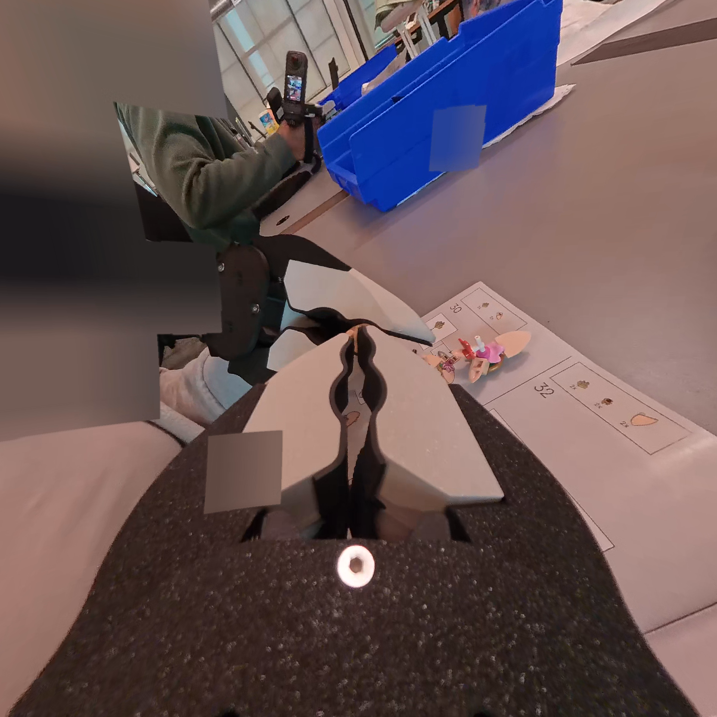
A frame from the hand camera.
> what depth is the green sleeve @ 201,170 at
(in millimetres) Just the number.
699
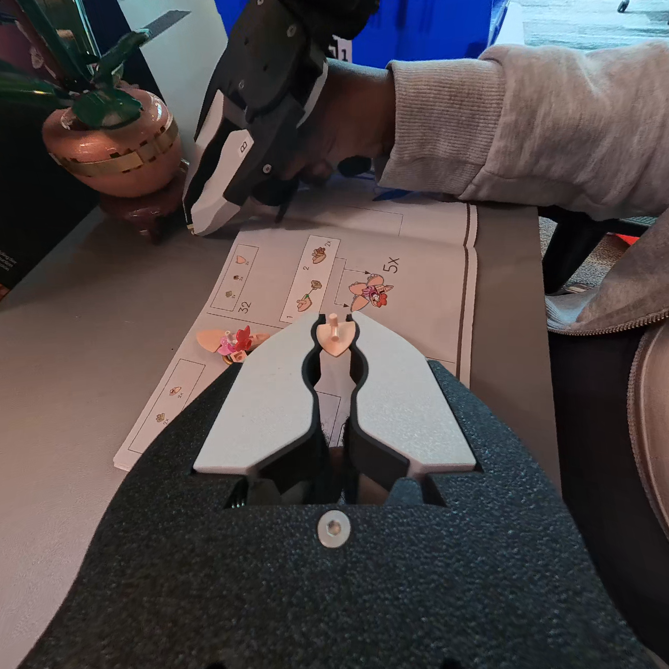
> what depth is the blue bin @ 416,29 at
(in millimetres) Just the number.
253
